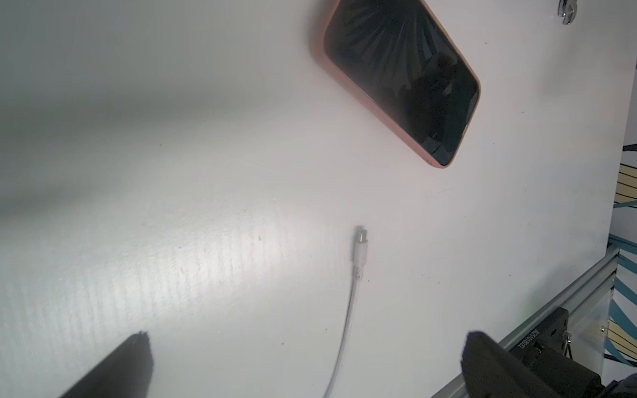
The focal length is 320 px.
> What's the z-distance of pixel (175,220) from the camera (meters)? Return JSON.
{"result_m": 0.156}
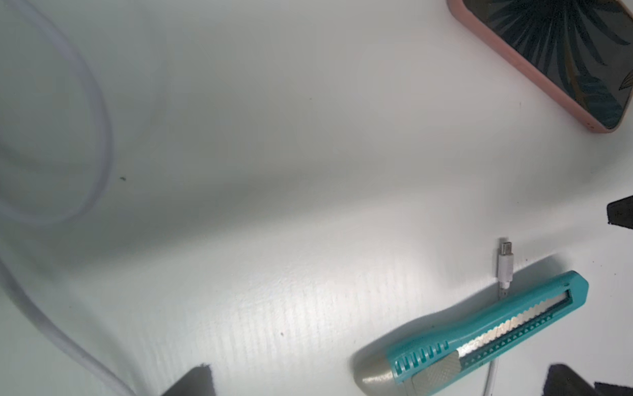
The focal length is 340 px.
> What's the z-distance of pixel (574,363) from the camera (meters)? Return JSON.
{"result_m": 0.224}
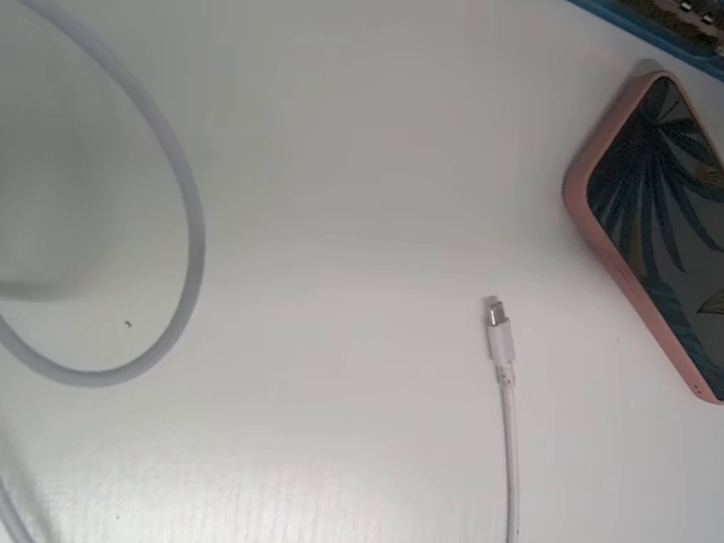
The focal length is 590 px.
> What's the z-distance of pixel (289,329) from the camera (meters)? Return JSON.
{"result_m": 0.199}
